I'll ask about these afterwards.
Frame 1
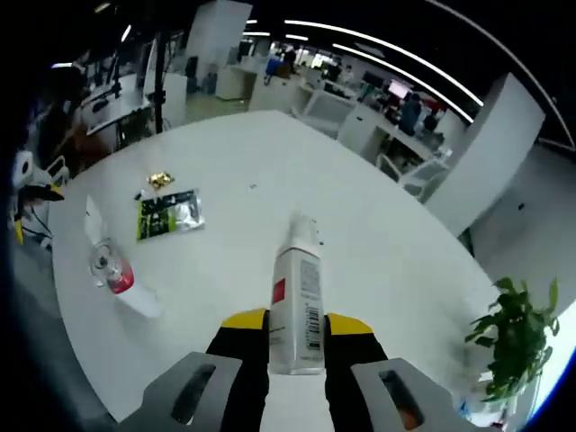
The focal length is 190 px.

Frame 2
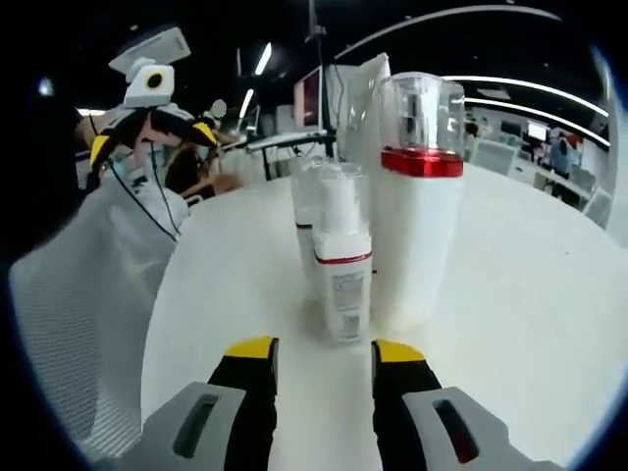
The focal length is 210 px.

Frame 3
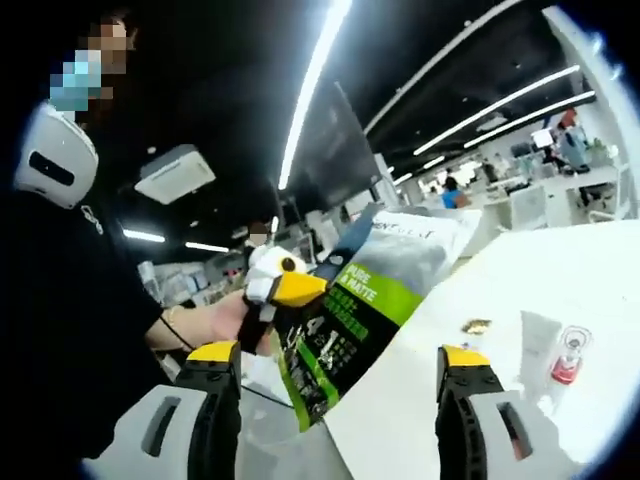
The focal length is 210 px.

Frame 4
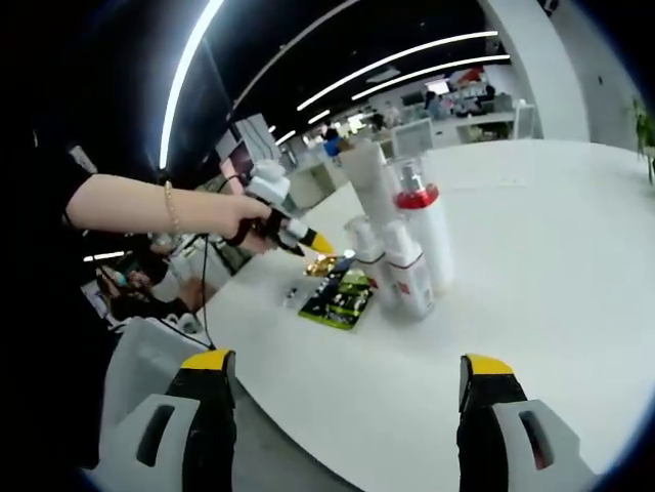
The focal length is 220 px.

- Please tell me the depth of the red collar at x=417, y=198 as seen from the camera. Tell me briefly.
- The depth is 19cm.
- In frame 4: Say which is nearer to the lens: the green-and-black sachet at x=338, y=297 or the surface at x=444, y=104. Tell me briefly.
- The green-and-black sachet at x=338, y=297 is closer.
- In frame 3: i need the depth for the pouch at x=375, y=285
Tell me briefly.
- Estimated at 12cm.
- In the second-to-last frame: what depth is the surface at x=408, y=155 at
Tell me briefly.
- Looks like 482cm.
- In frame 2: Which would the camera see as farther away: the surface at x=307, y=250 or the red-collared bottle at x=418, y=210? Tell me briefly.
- The surface at x=307, y=250 is further away.
